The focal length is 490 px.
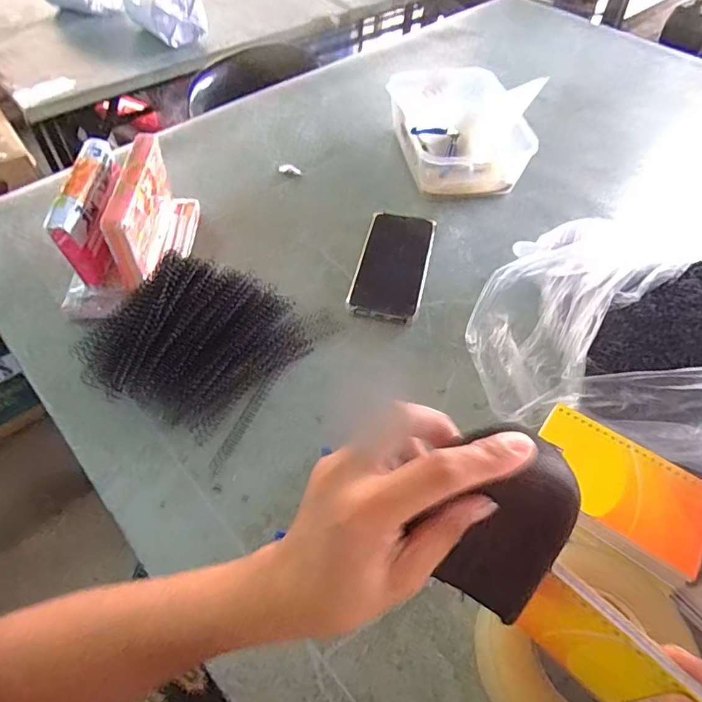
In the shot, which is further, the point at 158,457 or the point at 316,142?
the point at 316,142

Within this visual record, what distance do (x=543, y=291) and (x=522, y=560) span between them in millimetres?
360

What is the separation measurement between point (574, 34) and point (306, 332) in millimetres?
969

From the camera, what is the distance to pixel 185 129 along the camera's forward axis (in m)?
0.788

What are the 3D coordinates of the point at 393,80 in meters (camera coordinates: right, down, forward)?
(0.063, -0.402, 0.729)

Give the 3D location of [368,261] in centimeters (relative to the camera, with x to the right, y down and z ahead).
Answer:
(2.1, -10.9, 59.0)

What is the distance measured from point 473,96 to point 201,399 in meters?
0.653

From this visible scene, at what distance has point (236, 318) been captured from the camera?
51.1 centimetres

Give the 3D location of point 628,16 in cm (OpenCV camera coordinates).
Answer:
(117.0, -140.8, 208.5)

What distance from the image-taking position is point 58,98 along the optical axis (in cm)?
120.2

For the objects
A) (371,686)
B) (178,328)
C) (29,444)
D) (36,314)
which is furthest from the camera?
(29,444)

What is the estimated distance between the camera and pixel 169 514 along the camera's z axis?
0.412 meters

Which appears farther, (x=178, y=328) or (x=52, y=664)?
(x=178, y=328)

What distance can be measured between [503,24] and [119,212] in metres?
0.988

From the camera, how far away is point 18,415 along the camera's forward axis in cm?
137.6

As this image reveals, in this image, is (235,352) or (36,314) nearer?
(235,352)

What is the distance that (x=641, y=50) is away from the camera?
0.997m

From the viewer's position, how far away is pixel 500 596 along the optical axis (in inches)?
10.22

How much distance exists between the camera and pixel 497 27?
1.050 meters

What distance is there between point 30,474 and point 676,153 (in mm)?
1887

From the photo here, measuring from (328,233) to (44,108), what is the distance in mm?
1007

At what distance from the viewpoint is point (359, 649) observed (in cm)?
35.6

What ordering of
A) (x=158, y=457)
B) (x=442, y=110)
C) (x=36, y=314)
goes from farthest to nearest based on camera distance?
(x=442, y=110), (x=36, y=314), (x=158, y=457)
